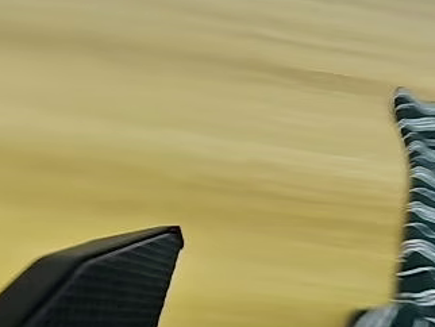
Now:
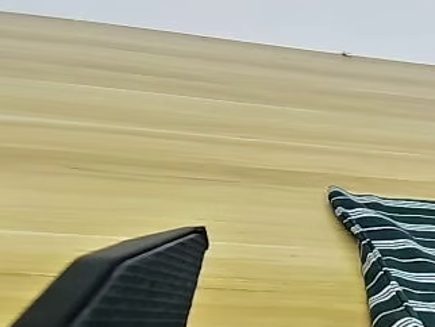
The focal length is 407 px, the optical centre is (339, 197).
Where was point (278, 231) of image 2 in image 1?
[338, 140]
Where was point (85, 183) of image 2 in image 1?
[118, 77]
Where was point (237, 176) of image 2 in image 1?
[284, 78]
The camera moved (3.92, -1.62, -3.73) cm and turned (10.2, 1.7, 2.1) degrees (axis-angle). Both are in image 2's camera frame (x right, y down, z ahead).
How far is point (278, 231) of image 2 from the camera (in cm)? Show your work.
Same point in image 1: (338, 140)
Lens distortion: small
Without the rotation = (338, 140) rotated by (-10.2, -1.7, -2.1) degrees = (325, 213)
Disparity in x = 325 - 278 = 47 px
Pixels from centre = 325 - 339 = -14 px
Depth = (focal length * move right - pixels from centre * move ahead) / disparity = (407 * 3.92 - (-14) * (-3.73)) / 47 = (1595.44 - 52.22) / 47 = 1543.22 / 47 = 32.8 cm
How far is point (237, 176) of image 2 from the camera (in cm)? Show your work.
Same point in image 1: (284, 78)
Lens distortion: small
Without the rotation = (284, 78) rotated by (-10.2, -1.7, -2.1) degrees = (271, 155)
Disparity in x = 271 - 237 = 34 px
Pixels from centre = 271 - 339 = -68 px
Depth = (focal length * move right - pixels from centre * move ahead) / disparity = (407 * 3.92 - (-68) * (-3.73)) / 34 = (1595.44 - 253.64) / 34 = 1341.8 / 34 = 39.5 cm
